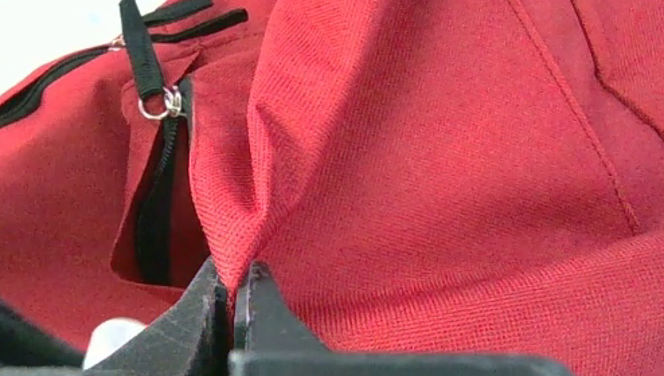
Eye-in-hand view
The spot at pixel 295,105 closer than 70 millimetres to the lens? True or false?
false
Estimate how far from the lens the spot at pixel 3,263 is. (Unit: mm) Roughly is fine. Don't use digits.
two hundred fifty-one millimetres
What's the distance between the spot at pixel 262,331 and the spot at pixel 24,289 (mm)? Roughly is fine. Don't use digits.
two hundred eight millimetres
What is the distance between the spot at pixel 3,263 and the spot at pixel 295,105, measured point to point (mm)? Roughly is fine. Don't use digits.
one hundred seventy-six millimetres
